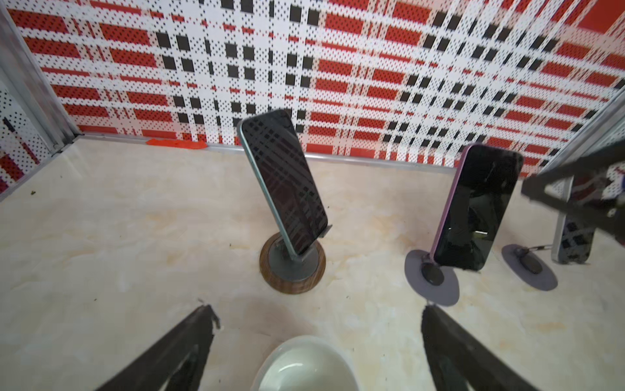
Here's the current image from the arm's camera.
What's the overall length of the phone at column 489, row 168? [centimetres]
14.8 centimetres.

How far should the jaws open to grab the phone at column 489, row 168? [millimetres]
73 millimetres.

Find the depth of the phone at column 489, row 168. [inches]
9.9 inches.

